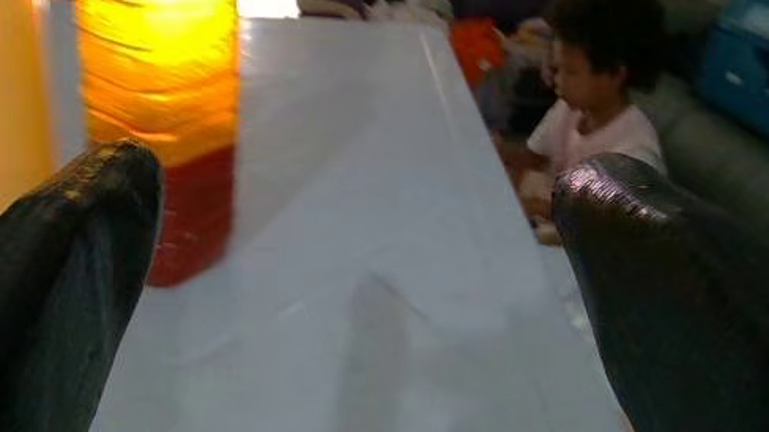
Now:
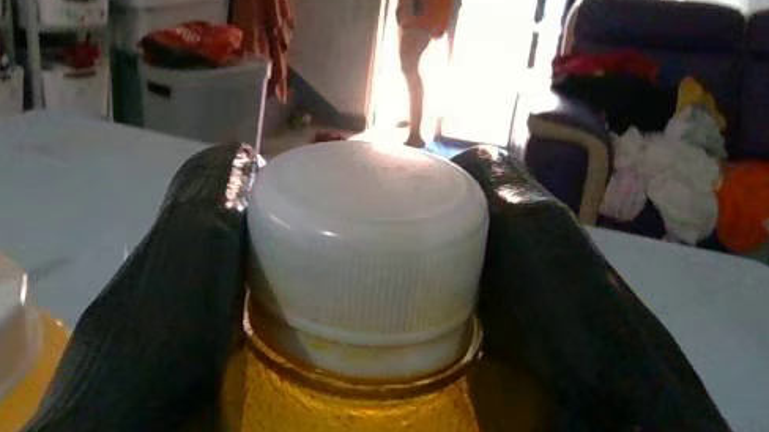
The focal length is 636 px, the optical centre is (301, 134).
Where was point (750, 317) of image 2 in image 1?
[429, 57]
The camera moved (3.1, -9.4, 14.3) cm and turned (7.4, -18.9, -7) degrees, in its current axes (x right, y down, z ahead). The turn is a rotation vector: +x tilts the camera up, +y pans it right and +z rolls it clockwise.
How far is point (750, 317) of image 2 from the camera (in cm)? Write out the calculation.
In image 1: (429, 57)
Lens distortion: small
With the camera's turn undone = (429, 57) rotated by (-7.4, 18.9, 7) degrees = (675, 168)
Parallax in y = 168 − 317 = -149 px
Pixels from centre = 168 − 134 = 34 px
Depth = (focal length × move down − pixels from centre × move ahead) / parallax = (636 × (-9.4) − 34 × 14.3) / (-149) = (-5978.4 − 486.2) / (-149) = -6464.6 / (-149) = 43.4 cm
